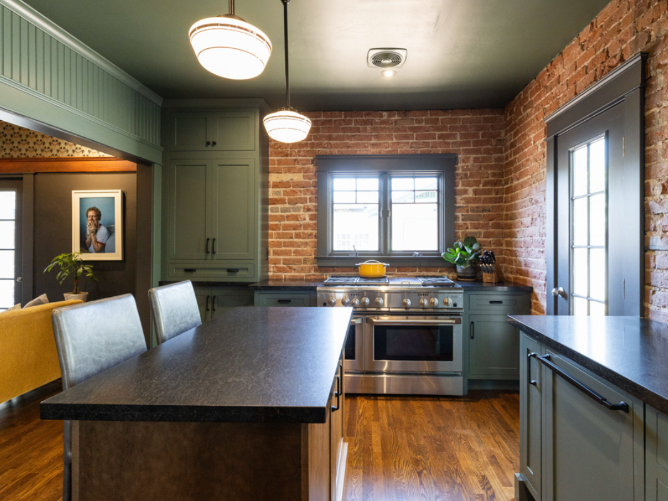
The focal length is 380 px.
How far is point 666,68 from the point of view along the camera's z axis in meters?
1.67

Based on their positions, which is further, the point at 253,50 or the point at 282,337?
the point at 282,337

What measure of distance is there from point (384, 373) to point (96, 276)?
128 inches

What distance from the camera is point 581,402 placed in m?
1.29

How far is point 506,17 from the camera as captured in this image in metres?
2.29

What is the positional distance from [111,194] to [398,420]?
146 inches

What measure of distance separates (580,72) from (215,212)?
3089mm

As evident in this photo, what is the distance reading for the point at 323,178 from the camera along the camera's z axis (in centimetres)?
395

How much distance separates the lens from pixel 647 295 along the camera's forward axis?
1797 mm

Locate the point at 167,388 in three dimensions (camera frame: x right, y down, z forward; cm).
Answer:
(-44, 36, 102)

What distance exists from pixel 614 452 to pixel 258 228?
10.1 ft

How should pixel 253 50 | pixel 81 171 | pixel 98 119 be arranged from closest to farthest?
1. pixel 253 50
2. pixel 98 119
3. pixel 81 171

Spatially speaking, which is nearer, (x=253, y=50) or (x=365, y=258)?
(x=253, y=50)

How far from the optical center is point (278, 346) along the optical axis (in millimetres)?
1456

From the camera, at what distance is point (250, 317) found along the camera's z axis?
6.84 feet

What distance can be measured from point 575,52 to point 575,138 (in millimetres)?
583

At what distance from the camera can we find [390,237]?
13.0 feet

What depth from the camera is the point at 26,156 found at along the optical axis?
4.40m

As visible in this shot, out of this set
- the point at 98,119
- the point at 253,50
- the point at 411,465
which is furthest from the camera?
the point at 98,119

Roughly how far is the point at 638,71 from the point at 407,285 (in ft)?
6.68

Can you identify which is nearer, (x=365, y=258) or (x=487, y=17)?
(x=487, y=17)

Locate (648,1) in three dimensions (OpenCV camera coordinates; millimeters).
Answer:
(1532, -1211, 1795)

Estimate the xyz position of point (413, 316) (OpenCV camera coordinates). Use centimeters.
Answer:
(67, 55, 319)
